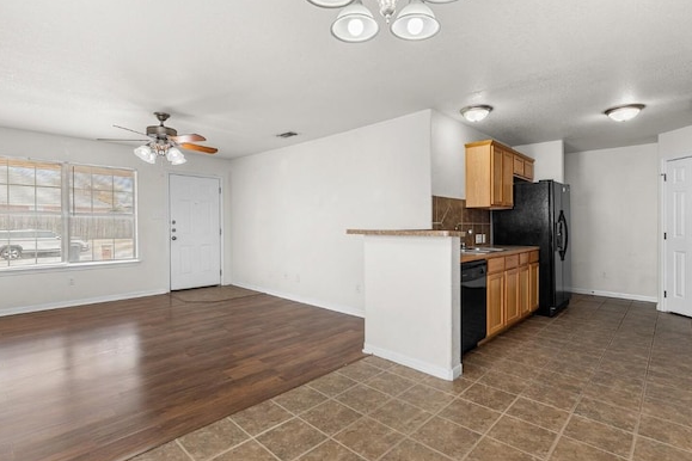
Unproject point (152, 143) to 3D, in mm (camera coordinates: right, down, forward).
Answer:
(-2199, -983, 3917)

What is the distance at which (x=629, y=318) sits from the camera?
454 cm

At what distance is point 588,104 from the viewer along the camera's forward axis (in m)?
3.77

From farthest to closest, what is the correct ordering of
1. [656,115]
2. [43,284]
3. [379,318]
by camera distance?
1. [43,284]
2. [656,115]
3. [379,318]

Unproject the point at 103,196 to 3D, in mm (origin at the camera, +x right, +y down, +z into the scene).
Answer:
(-3876, -545, 5497)

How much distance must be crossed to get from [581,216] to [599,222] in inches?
10.6

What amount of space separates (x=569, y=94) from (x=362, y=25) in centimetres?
268

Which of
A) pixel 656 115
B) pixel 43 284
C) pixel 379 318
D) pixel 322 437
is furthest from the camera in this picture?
pixel 43 284

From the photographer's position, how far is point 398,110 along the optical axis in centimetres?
394

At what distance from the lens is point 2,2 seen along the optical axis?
199 cm

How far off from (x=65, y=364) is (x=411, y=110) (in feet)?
13.7

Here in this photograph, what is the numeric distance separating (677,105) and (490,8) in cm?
316

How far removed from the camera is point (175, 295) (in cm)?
592

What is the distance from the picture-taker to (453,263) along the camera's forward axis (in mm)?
2788

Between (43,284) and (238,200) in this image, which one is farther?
(238,200)

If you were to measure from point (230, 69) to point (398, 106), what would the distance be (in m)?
1.80

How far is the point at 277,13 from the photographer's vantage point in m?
2.14

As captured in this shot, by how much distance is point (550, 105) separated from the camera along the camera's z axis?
380 centimetres

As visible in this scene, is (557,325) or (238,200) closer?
(557,325)

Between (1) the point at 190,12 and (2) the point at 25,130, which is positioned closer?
(1) the point at 190,12

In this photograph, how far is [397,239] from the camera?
309 cm

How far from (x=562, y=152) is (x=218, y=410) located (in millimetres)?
5612

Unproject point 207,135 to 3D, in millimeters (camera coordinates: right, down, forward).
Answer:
(-2031, -1390, 5069)
